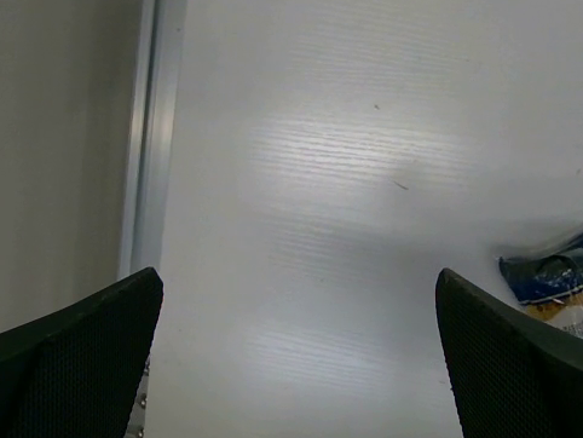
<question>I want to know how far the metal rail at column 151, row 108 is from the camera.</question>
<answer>37.6 cm</answer>
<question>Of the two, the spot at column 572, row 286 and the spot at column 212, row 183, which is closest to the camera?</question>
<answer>The spot at column 572, row 286</answer>
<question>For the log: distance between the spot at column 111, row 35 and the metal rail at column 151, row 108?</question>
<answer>6.5 cm</answer>
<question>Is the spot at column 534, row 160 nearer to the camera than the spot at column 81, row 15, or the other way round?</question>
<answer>The spot at column 534, row 160</answer>
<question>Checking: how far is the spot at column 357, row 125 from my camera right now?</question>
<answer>33.7 cm</answer>
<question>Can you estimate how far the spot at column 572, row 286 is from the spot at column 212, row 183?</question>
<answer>25.6 cm</answer>
